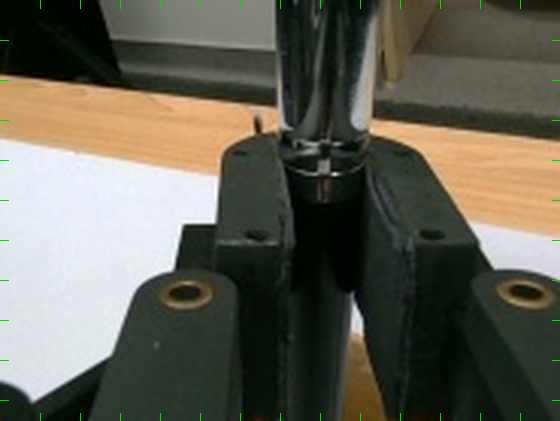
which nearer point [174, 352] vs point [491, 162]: Point [174, 352].
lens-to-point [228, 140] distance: 42.6 centimeters.
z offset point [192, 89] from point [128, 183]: 124.8 centimeters.
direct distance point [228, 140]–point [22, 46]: 118.6 centimeters.
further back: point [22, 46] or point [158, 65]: Point [158, 65].
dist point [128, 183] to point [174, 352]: 32.6 centimeters.
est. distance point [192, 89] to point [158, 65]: 17.6 centimeters.
